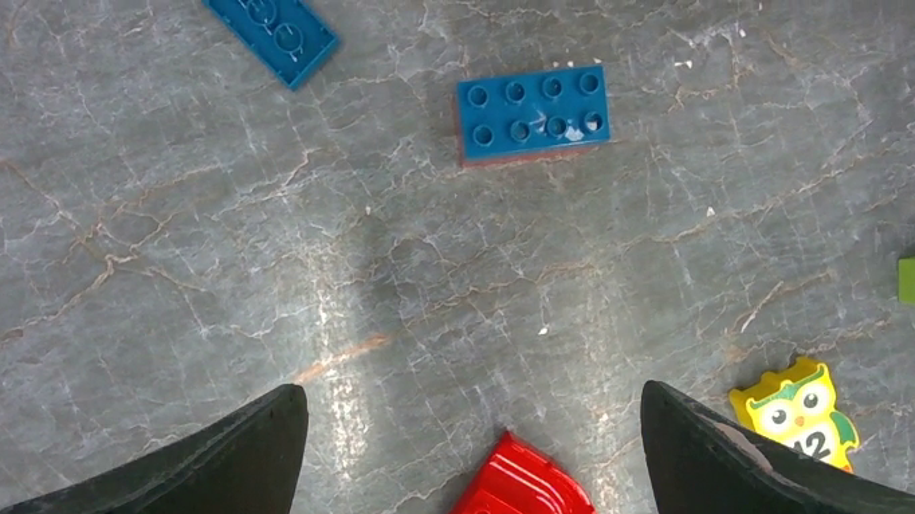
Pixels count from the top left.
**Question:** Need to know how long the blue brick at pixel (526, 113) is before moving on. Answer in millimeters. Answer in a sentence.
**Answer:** It's 65mm long.

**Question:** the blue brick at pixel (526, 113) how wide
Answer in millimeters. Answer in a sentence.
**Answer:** My estimate is 34mm.

